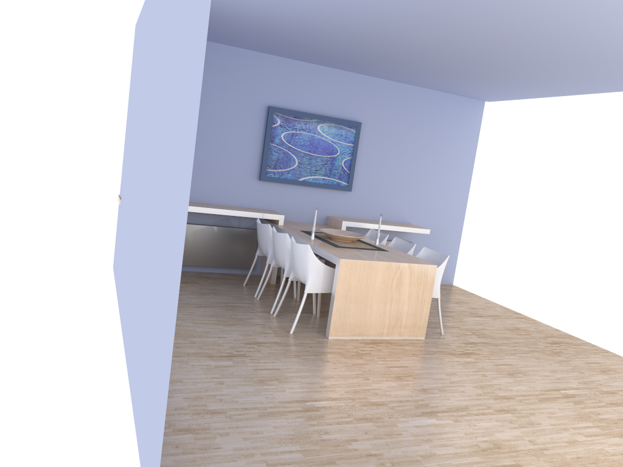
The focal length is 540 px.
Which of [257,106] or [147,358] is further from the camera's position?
[257,106]

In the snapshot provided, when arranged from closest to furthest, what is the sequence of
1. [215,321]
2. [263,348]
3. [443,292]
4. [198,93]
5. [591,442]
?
[198,93] < [591,442] < [263,348] < [215,321] < [443,292]

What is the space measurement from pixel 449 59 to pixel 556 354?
3072mm

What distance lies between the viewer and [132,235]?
13.1 feet

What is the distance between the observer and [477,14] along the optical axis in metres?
3.86

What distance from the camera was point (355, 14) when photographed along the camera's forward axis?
4.28 meters

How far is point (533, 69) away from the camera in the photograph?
17.4 ft

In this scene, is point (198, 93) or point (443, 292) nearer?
point (198, 93)

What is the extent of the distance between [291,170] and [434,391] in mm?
3620

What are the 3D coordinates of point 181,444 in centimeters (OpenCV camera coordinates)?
(-66, 107, 273)

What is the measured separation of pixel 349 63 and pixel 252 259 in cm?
263

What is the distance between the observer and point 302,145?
6.72 meters

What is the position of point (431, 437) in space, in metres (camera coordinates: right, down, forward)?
(0.71, 1.20, 3.18)

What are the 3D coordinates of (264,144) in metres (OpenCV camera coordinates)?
(-0.57, -1.08, 6.55)

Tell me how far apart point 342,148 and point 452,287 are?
105 inches

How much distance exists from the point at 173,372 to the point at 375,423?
1363 mm

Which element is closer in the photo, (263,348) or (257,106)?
(263,348)

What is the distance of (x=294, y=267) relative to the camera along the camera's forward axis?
4921 mm

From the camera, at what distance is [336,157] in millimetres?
6916

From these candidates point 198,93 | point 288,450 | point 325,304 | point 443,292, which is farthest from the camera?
point 443,292

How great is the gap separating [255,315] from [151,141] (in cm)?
234

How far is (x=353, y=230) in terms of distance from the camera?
7.26 meters

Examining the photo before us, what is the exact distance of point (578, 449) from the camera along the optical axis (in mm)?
3282
